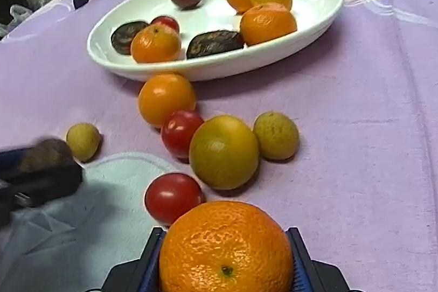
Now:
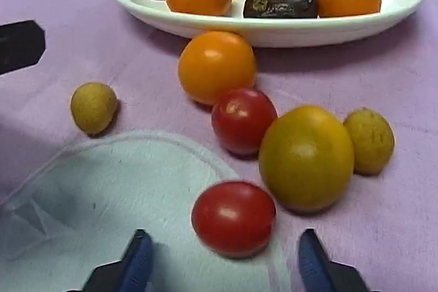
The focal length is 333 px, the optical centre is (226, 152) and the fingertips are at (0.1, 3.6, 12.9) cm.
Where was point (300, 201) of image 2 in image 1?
[218, 183]
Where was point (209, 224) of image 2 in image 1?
[154, 203]
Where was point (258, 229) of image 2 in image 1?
[190, 204]
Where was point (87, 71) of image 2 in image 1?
[77, 117]
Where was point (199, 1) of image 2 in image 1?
[153, 52]
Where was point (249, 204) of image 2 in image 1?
[182, 187]
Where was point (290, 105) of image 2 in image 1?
[211, 117]
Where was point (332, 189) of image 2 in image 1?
[240, 171]
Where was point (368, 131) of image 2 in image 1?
[268, 126]
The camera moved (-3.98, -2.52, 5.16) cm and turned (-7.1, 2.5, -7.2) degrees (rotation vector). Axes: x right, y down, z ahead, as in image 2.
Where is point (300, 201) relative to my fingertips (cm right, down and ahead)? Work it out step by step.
In image 1: (218, 183)
Lens distortion: small
With the camera's turn undone = (218, 183) rotated by (7.1, -2.5, 7.2) degrees = (202, 140)
Disparity in x = 202 − 300 = -98 px
Pixels from centre = 202 − 226 = -24 px
Depth = (focal length × move right − pixels from centre × move ahead) / disparity = (333 × (-3.98) − (-24) × 5.16) / (-98) = (-1325.34 − (-123.84)) / (-98) = -1201.5 / (-98) = 12.3 cm
Right of the camera = (x − centre x) × depth / focal length = (300 − 226) × 12.3 / 333 = 2.7 cm
Down from the camera = (y − centre y) × depth / focal length = (201 − 152) × 12.3 / 333 = 1.8 cm
Offset = (right, down, depth) − fingertips = (2.7, 1.8, 12.3) − (0.1, 3.6, 12.9) = (2.6, -1.8, -0.6) cm
Between the fingers? no
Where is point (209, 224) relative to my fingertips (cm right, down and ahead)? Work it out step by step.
In image 1: (154, 203)
Lens distortion: small
With the camera's turn undone = (154, 203) rotated by (7.1, -2.5, 7.2) degrees = (136, 151)
Disparity in x = 136 − 209 = -73 px
Pixels from centre = 136 − 226 = -90 px
Depth = (focal length × move right − pixels from centre × move ahead) / disparity = (333 × (-3.98) − (-90) × 5.16) / (-73) = (-1325.34 − (-464.4)) / (-73) = -860.94 / (-73) = 11.8 cm
Right of the camera = (x − centre x) × depth / focal length = (209 − 226) × 11.8 / 333 = -0.6 cm
Down from the camera = (y − centre y) × depth / focal length = (224 − 152) × 11.8 / 333 = 2.6 cm
Offset = (right, down, depth) − fingertips = (-0.6, 2.6, 11.8) − (0.1, 3.6, 12.9) = (-0.7, -1.0, -1.1) cm
Between the fingers? maybe
